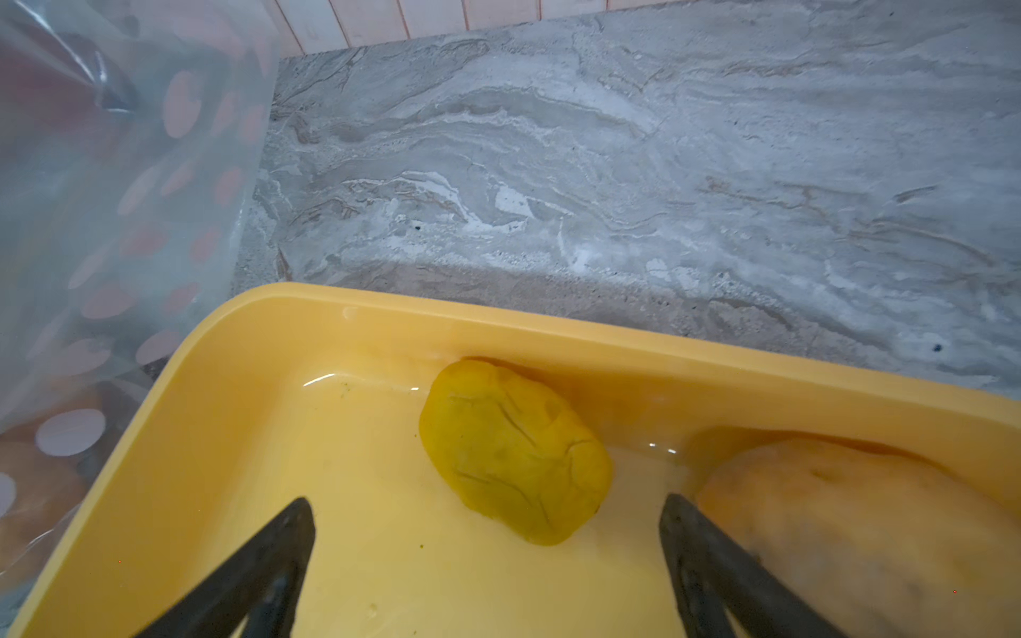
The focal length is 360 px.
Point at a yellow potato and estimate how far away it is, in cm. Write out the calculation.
Position in the image: (512, 448)
Edge pixels: (426, 401), (602, 500)
Span in the image = sqrt((602 - 426)^2 + (500 - 401)^2) = 202 px
True span ≈ 8.3 cm
Depth = focal length * true span / span in the image = 360 * 8.3 / 202 = 14.8 cm
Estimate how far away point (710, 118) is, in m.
0.260
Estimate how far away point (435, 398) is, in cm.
16.6
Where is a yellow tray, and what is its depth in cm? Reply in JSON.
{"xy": [278, 413], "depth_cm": 22.3}
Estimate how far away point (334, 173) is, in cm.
32.7
